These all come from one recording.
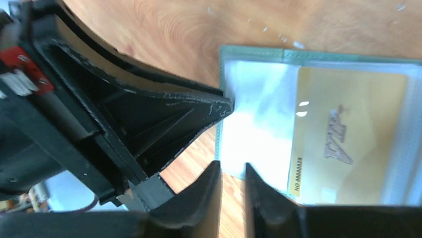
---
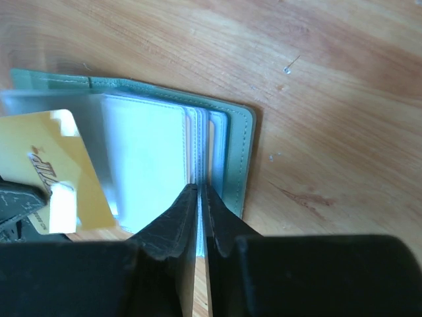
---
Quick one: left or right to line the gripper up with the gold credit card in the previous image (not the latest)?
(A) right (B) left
(A)
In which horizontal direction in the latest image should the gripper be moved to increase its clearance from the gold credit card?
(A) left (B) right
(B)
